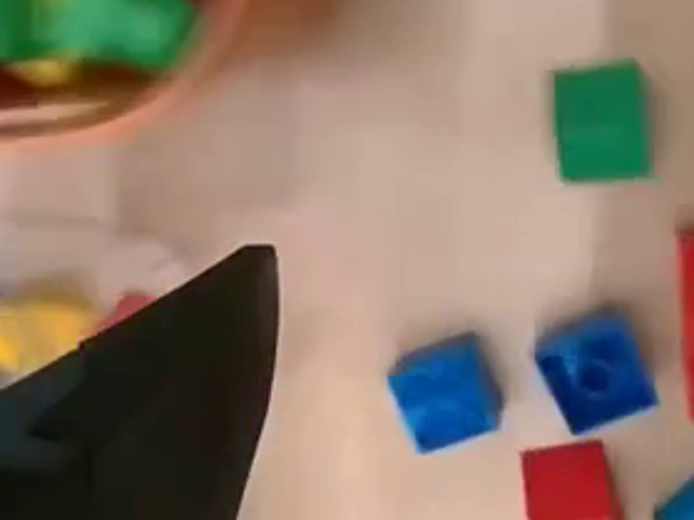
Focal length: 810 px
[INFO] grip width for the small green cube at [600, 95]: 3 centimeters
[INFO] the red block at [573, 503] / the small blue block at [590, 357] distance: 5 centimeters
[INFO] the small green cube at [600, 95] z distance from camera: 27 centimeters
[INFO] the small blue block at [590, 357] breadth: 3 centimeters
